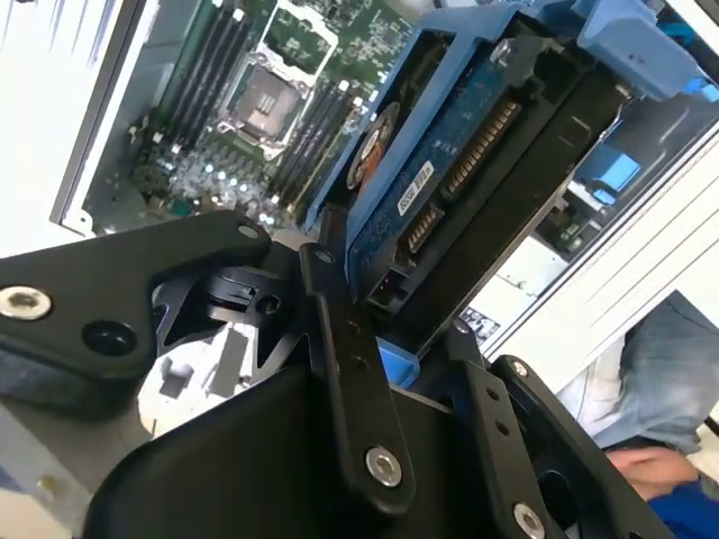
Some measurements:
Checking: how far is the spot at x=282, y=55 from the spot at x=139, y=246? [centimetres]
41.5cm.
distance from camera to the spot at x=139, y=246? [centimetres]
8.1cm.
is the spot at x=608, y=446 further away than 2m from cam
Nope.
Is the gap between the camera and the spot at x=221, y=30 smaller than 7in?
Nope.
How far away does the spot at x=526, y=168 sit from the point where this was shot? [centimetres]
9.3cm.
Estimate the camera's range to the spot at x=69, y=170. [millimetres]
340mm.
